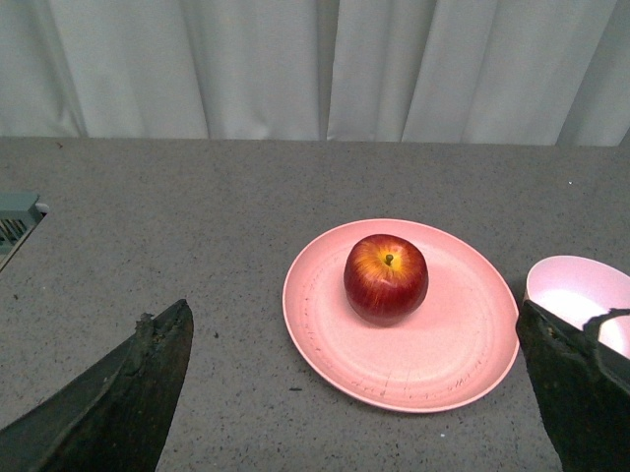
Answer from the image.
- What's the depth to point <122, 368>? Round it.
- Approximately 7 centimeters
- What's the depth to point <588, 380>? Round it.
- Approximately 8 centimeters
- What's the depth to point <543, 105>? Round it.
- Approximately 62 centimeters
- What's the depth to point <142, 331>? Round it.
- Approximately 8 centimeters
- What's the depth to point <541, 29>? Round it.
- Approximately 55 centimeters
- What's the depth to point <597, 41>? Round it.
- Approximately 56 centimeters
